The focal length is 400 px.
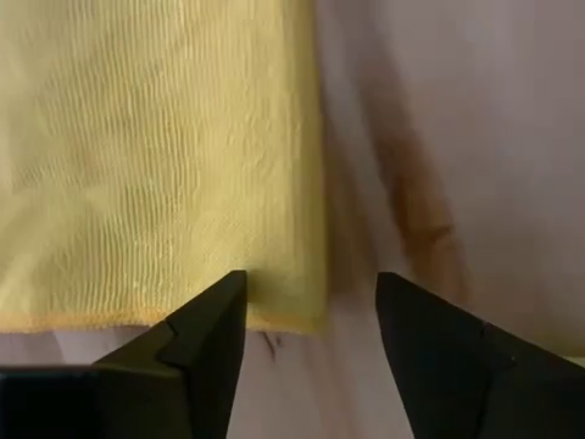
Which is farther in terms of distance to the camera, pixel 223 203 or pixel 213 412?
pixel 223 203

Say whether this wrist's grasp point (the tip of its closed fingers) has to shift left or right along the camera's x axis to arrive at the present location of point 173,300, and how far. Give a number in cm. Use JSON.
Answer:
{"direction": "left", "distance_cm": 4.6}

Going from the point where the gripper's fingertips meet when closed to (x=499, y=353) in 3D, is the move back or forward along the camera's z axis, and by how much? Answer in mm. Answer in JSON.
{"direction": "back", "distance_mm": 46}

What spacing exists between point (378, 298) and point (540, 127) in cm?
7.0

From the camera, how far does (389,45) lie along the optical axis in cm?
12.1

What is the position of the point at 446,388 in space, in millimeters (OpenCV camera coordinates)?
(27, 30, 70)

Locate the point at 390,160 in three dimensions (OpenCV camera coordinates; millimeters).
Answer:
(30, -18, 124)

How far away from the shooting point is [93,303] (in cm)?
13.0

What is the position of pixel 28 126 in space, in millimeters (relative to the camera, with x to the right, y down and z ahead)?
(-89, -31, 129)

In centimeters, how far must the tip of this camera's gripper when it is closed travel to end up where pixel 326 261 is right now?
1.6

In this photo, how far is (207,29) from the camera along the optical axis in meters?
0.12

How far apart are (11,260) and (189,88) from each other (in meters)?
0.09

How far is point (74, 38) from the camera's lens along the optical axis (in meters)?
0.13

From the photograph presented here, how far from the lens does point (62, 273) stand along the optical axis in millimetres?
130

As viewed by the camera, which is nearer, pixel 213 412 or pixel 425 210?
pixel 213 412

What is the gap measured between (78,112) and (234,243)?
68 millimetres

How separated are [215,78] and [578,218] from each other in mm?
115

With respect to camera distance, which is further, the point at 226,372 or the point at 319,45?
the point at 319,45

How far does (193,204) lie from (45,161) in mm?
55

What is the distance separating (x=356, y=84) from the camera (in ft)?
0.41

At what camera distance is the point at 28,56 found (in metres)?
0.13

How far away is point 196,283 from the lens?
0.407ft

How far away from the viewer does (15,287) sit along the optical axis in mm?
132

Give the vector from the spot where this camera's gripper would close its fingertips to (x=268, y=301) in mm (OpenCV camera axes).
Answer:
(-15, 4, 7)

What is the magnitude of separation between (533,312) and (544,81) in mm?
69
